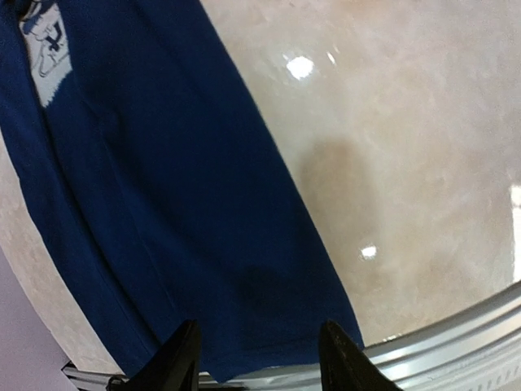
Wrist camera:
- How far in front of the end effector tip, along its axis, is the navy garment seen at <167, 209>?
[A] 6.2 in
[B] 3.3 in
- B
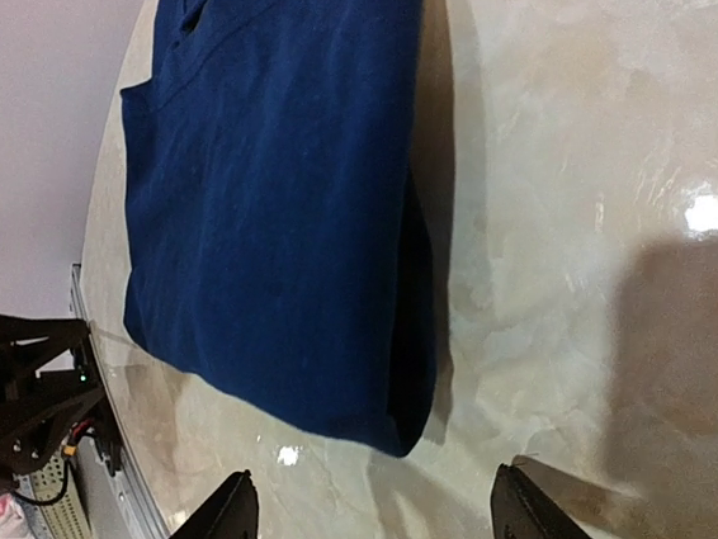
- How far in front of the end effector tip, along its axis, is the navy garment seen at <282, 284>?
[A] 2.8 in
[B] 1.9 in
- B
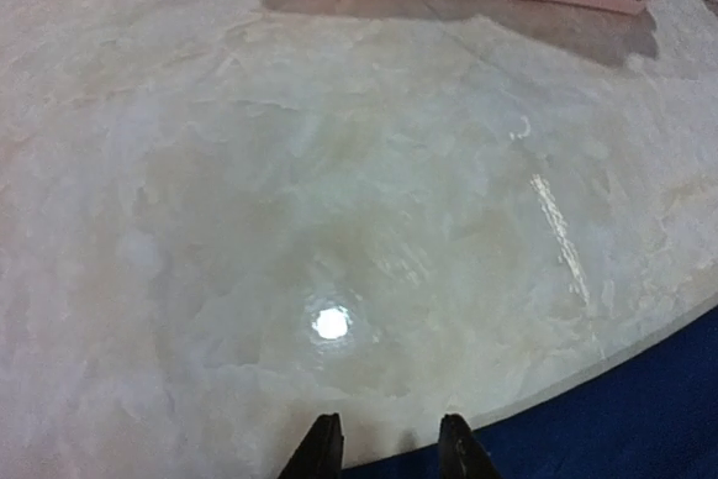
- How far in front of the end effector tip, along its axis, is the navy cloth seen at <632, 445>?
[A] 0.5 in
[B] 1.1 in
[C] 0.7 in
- B
